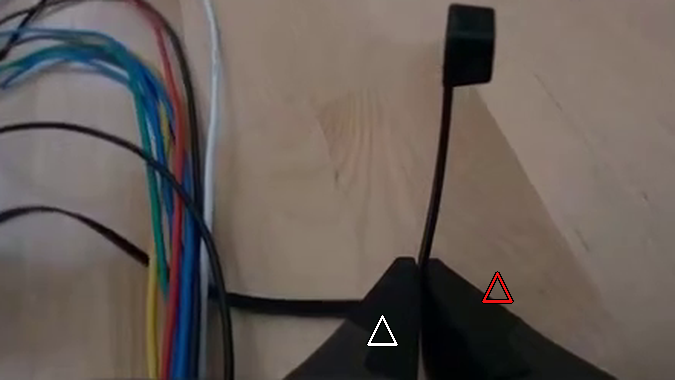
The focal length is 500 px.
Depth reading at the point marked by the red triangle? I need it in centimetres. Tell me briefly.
Approximately 9.0 centimeters.
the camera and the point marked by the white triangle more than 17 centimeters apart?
No.
